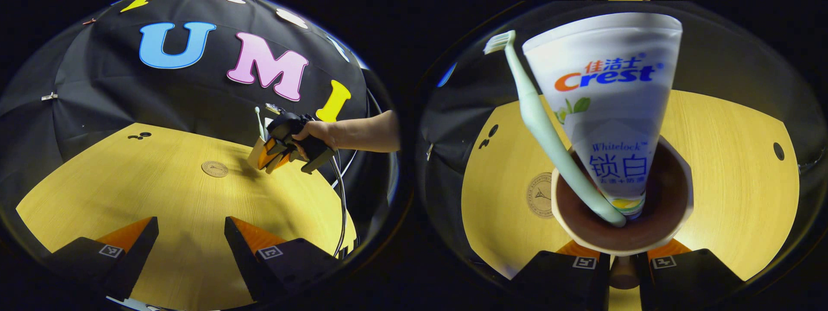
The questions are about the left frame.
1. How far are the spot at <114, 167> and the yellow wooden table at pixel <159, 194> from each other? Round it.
around 7 in
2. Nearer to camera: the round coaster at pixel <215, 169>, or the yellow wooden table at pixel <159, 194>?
the yellow wooden table
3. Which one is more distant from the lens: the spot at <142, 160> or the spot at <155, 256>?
the spot at <142, 160>
